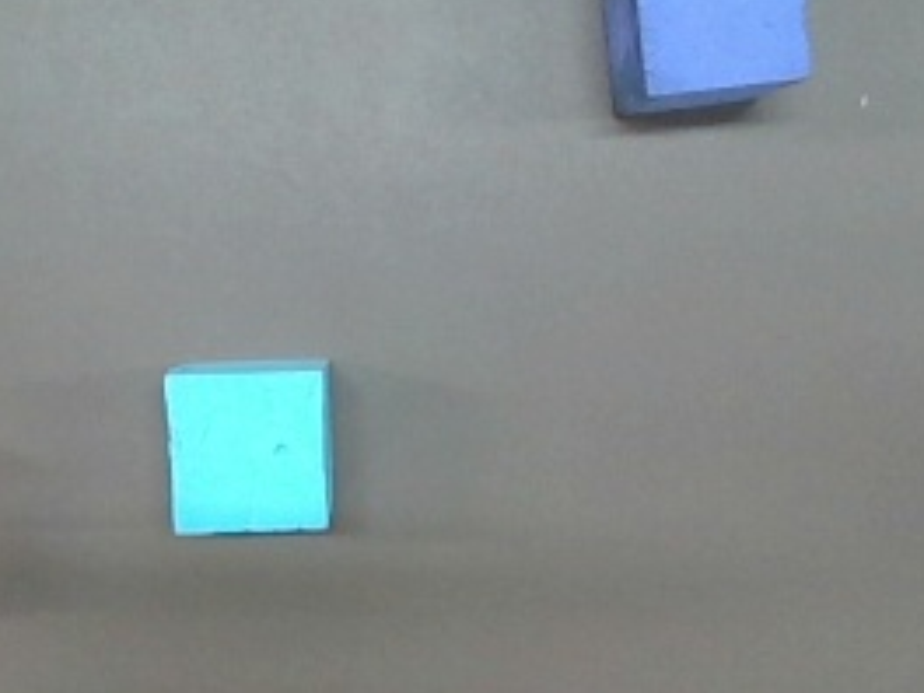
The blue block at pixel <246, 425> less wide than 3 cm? No.
